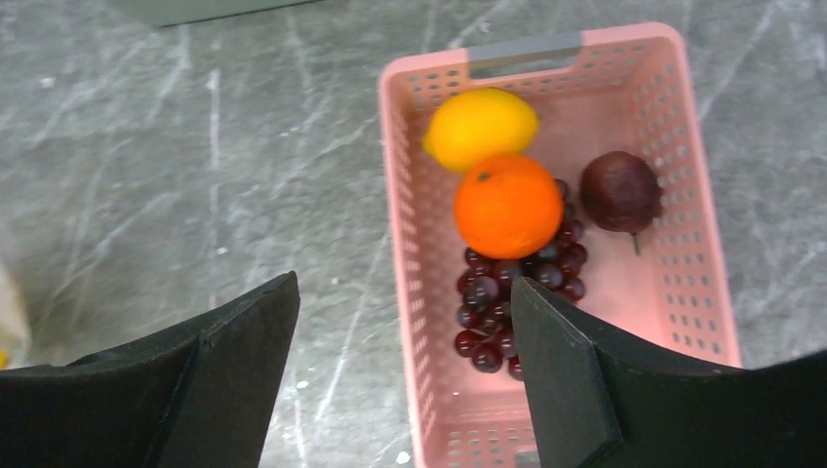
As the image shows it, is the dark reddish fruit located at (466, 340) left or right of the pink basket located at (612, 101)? left
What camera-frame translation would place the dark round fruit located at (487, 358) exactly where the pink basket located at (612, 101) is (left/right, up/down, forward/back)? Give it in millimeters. right: 118, up: 201 and forward: 64
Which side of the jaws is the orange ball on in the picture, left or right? right
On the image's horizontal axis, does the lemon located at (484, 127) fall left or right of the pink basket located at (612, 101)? left
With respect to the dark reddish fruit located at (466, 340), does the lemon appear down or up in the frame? up
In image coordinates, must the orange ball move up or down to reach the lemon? up
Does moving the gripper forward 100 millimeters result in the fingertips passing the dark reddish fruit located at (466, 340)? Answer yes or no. Yes
